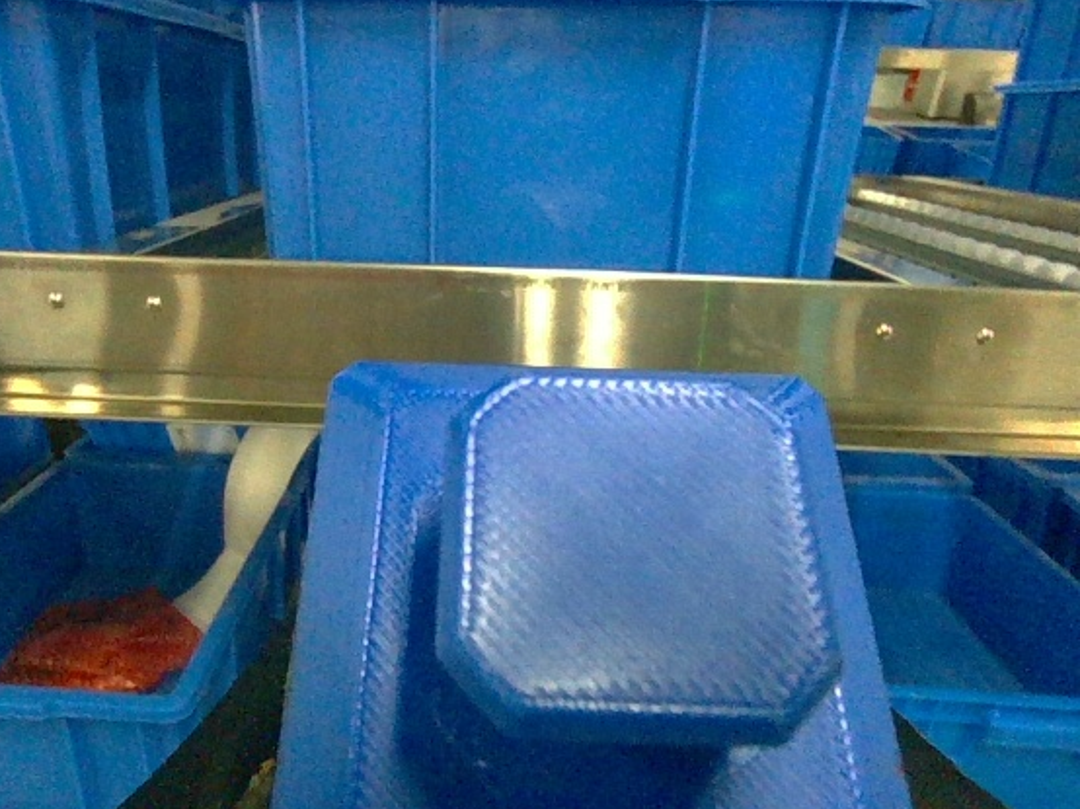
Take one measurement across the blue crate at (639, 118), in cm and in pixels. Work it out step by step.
Physical size: about 31.4 cm
Opposite edges: (255, 106), (857, 125)
Apparent size = sqrt((857 - 255)^2 + (125 - 106)^2) = 602 px
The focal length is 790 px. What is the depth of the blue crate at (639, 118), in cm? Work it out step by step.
Depth = focal length * physical size / apparent size = 790 * 31.4 / 602 = 41.2 cm
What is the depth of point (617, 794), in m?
0.062
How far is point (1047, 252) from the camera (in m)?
0.827
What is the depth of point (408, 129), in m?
0.413
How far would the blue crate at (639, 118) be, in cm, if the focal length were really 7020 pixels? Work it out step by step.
Depth = focal length * physical size / apparent size = 7020 * 31.4 / 602 = 366.2 cm
